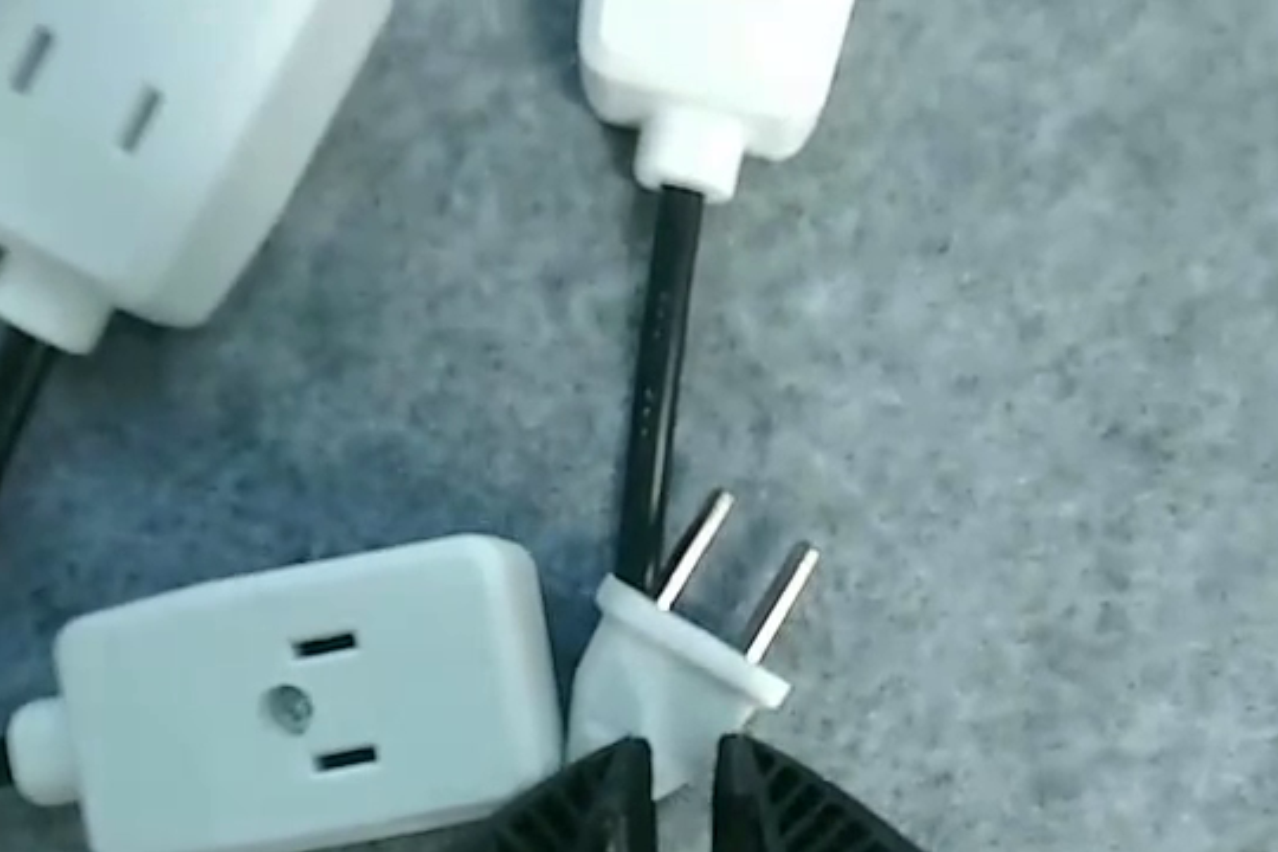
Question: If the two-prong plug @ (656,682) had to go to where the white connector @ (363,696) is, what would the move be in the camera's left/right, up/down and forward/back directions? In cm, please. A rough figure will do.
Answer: left 4, down 0, back 1

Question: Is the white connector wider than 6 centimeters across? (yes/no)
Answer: No.

